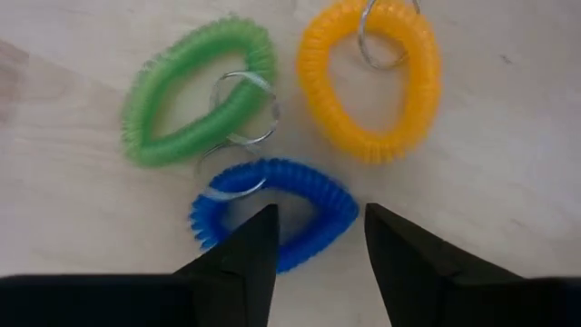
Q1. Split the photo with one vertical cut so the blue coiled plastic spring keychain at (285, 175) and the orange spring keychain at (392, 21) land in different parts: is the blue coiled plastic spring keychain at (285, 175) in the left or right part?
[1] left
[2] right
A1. 1

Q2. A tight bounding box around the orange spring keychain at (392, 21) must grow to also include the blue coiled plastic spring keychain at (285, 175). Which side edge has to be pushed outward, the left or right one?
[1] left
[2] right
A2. 1

